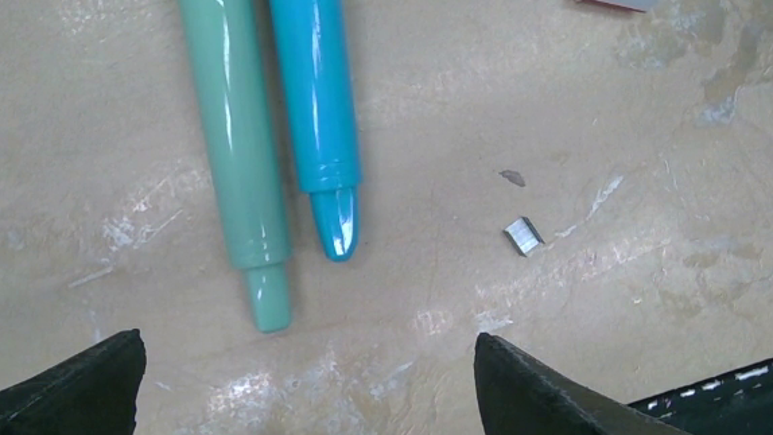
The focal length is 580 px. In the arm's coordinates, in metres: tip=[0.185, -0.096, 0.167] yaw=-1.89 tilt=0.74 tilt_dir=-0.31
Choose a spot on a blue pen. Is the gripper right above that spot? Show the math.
Blue pen: pixel (309, 12)
Where the gripper would land: (323, 264)
Error right in the picture ≈ -0.007 m
Error up in the picture ≈ 0.118 m
Picture right, in the arm's axes = (cos(yaw), sin(yaw)) = (cos(-1.89), sin(-1.89)) = (-0.314, -0.949)
Picture up, in the arm's axes = (-sin(yaw), cos(yaw)) = (0.949, -0.314)
Move = error right × picture right + error up × picture up = -0.007 × (-0.314, -0.949) + 0.118 × (0.949, -0.314) = (0.114, -0.030) m
New position = tip + move = (0.185, -0.096) + (0.114, -0.030) = (0.299, -0.126) m
Length of the move = √(0.114² + (-0.030)²) = 0.118 m
Lined up (within 0.02 m)? 0.118 ≥ 0.02, so no
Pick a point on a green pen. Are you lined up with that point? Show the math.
Green pen: pixel (218, 16)
Where the gripper would land: (323, 264)
Error right in the picture ≈ -0.046 m
Error up in the picture ≈ 0.114 m
Picture right, in the arm's axes = (cos(yaw), sin(yaw)) = (cos(-1.89), sin(-1.89)) = (-0.314, -0.949)
Picture up, in the arm's axes = (-sin(yaw), cos(yaw)) = (0.949, -0.314)
Move = error right × picture right + error up × picture up = -0.046 × (-0.314, -0.949) + 0.114 × (0.949, -0.314) = (0.123, 0.008) m
New position = tip + move = (0.185, -0.096) + (0.123, 0.008) = (0.308, -0.088) m
Length of the move = √(0.123² + 0.008²) = 0.123 m
Lined up (within 0.02 m)? 0.123 ≥ 0.02, so no
